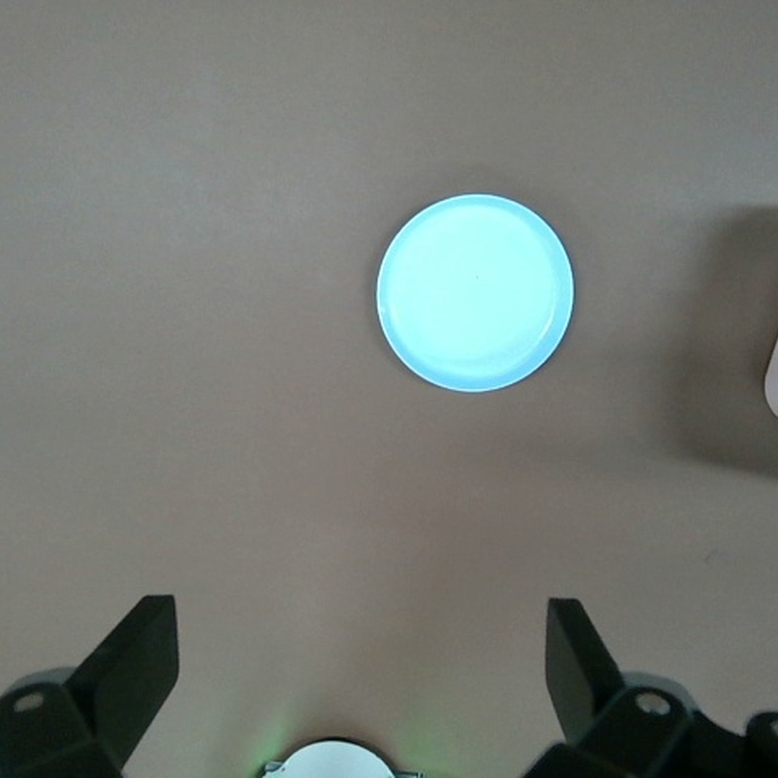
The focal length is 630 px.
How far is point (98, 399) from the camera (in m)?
0.650
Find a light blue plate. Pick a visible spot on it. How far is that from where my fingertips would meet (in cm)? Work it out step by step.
Where the fingertips would meet: at (361, 633), depth ≈ 16.4 cm
Light blue plate: at (477, 290), depth ≈ 60.5 cm
Forward = object depth - fingertip depth = 60.5 - 16.4 = 44.1 cm
Right of the fingertips ≈ 8.4 cm
Down from the fingertips ≈ -16.3 cm
Straight-line distance = sqrt(forward^2 + right^2 + down^2) = sqrt(44.1^2 + 8.4^2 + (-16.3)^2) = 47.8 cm
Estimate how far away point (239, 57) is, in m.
0.574
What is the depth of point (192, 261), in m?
0.616
